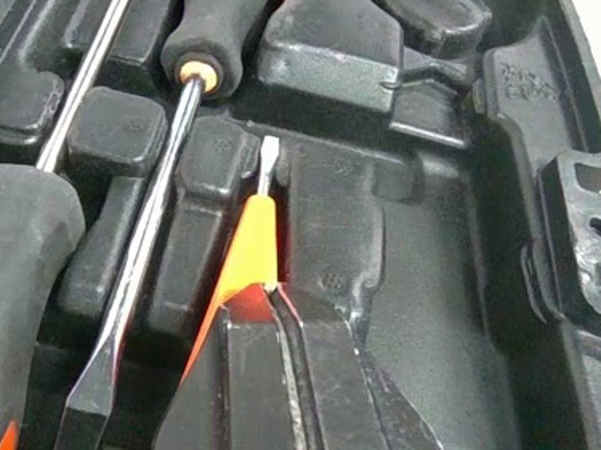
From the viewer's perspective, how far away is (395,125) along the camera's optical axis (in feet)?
0.538

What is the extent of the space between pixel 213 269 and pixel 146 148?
2.9 centimetres

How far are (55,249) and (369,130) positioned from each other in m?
0.087

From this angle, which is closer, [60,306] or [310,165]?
[60,306]

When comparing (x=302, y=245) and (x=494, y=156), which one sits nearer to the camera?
(x=302, y=245)

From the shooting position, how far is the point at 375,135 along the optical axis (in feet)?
0.540

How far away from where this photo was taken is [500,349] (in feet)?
0.454

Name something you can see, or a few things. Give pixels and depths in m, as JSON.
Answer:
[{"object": "all-orange tester pen", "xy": [244, 249], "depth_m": 0.115}]

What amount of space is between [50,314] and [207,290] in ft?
0.093

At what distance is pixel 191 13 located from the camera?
0.158m

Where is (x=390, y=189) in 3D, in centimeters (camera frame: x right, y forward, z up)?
(2.1, 16.0, 0.8)

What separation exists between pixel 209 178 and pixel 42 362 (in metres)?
0.047

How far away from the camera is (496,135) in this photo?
0.530ft

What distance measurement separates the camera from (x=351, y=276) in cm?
11.9

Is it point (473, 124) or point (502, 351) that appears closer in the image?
point (502, 351)

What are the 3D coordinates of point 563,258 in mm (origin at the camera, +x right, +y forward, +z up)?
(52, 133, -7)

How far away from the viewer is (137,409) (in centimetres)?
10.5

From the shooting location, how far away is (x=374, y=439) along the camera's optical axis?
63 mm
